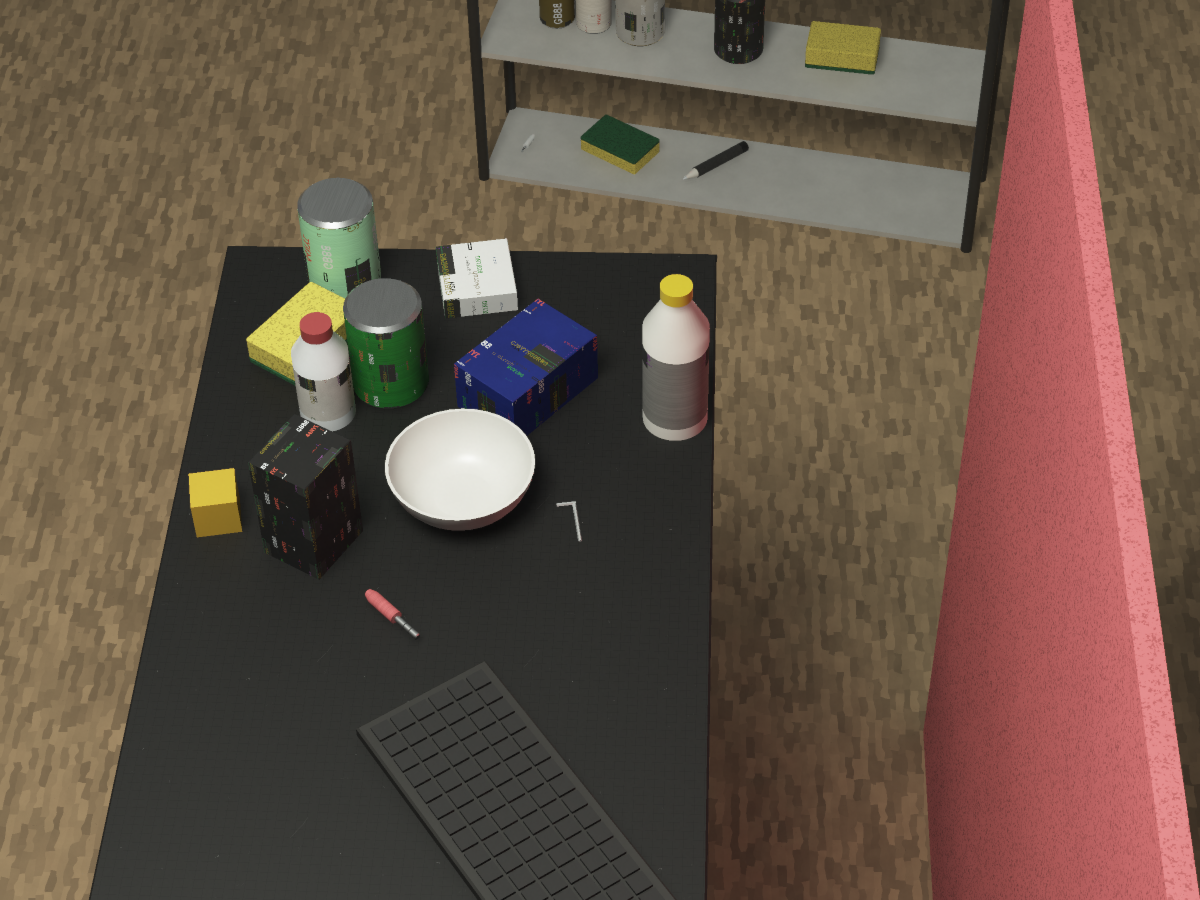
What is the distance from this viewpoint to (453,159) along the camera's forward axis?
151.99 inches

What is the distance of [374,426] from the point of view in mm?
2336

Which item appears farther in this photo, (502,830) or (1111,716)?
(502,830)

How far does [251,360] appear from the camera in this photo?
2392 millimetres

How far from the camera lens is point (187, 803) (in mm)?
2048

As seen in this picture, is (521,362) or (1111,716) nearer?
(1111,716)

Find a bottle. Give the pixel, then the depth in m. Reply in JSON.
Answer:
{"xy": [675, 363], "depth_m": 2.240}

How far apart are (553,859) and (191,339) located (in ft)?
5.839

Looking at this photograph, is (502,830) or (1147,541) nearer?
(1147,541)

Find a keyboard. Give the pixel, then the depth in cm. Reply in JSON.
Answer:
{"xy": [504, 797], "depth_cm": 202.9}

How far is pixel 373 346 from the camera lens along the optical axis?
7.494ft

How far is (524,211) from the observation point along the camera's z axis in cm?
377.6

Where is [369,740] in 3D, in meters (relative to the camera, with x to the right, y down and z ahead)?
(-0.196, 0.246, 2.071)

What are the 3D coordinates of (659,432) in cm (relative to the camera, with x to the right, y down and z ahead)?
(5.6, -1.7, 231.5)

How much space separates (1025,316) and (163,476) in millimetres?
1574

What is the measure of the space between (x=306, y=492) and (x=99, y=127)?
196.8 cm

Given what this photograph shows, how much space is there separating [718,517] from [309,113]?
1.074m

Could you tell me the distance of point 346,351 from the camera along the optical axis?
2.285 metres

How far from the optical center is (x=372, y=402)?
2.344m
